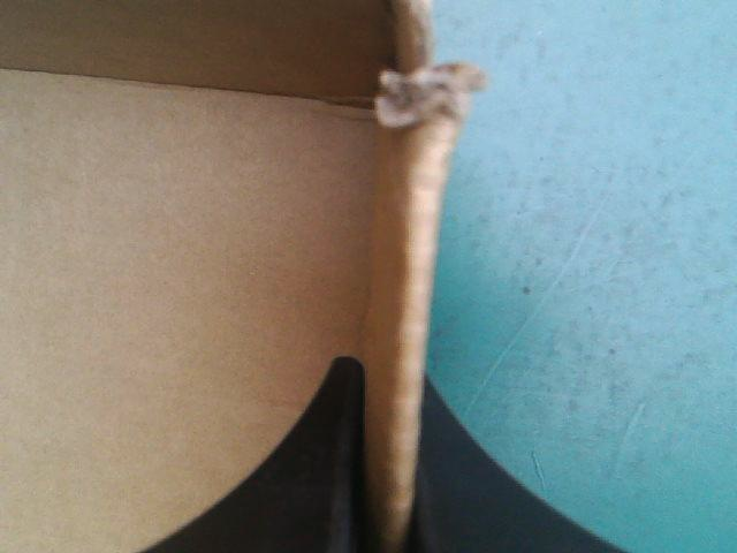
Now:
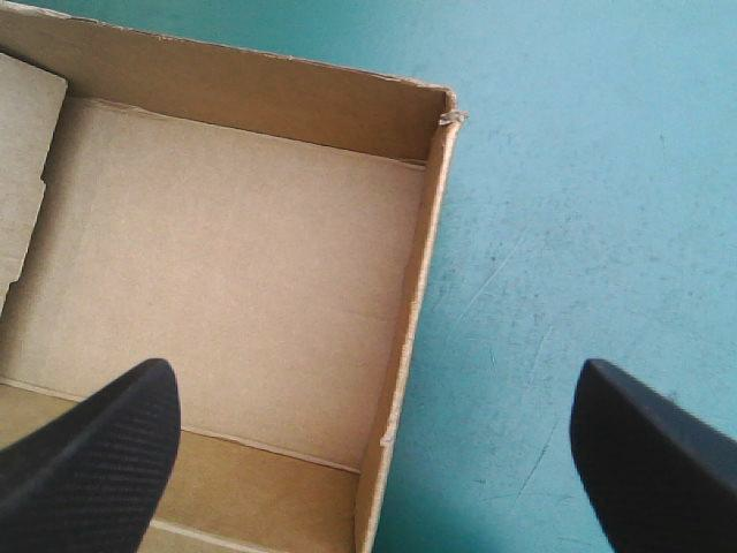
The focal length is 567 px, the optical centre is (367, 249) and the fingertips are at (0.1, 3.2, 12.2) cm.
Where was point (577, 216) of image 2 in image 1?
[684, 192]
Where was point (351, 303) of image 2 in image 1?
[270, 388]
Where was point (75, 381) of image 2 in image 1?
out of view
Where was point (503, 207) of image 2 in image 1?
[539, 191]
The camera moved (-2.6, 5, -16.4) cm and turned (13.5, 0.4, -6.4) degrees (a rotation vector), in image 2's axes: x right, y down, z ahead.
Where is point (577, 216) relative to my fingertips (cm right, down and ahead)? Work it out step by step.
In image 1: (684, 192)
Lens distortion: small
With the camera's turn undone = (684, 192) rotated by (-13.5, -0.4, 6.4) degrees = (679, 362)
Shift in y = 362 - 216 = 146 px
Pixels from centre = 362 - 249 = 113 px
Depth = (focal length * move down - pixels from centre * move ahead) / shift = (567 * 5 - 113 * (-16.4)) / 146 = (2835 - (-1853.2)) / 146 = 4688.2 / 146 = 32.1 cm
Right of the camera = (x - centre x) * depth / focal length = (577 - 367) * 32.1 / 567 = 11.9 cm
Down from the camera = (y - centre y) * depth / focal length = (216 - 249) * 32.1 / 567 = -1.9 cm
From the fingertips = (right, down, depth) - fingertips = (11.9, -1.9, 32.1) - (0.1, 3.2, 12.2) = (11.8, -5.1, 19.9) cm
Between the fingers? no
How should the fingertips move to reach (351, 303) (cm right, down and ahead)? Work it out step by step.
In image 1: (270, 388)
Lens distortion: small
With the camera's turn undone = (270, 388) rotated by (-13.5, -0.4, 6.4) degrees = (233, 528)
Shift in y = 528 - 303 = 225 px
Pixels from centre = 528 - 249 = 279 px
Depth = (focal length * move down - pixels from centre * move ahead) / shift = (567 * 5 - 279 * (-16.4)) / 225 = (2835 - (-4575.6)) / 225 = 7410.6 / 225 = 32.9 cm
Right of the camera = (x - centre x) * depth / focal length = (351 - 367) * 32.9 / 567 = -0.9 cm
Down from the camera = (y - centre y) * depth / focal length = (303 - 249) * 32.9 / 567 = 3.1 cm
From the fingertips = (right, down, depth) - fingertips = (-0.9, 3.1, 32.9) - (0.1, 3.2, 12.2) = (-1.0, -0.1, 20.7) cm
Between the fingers? no
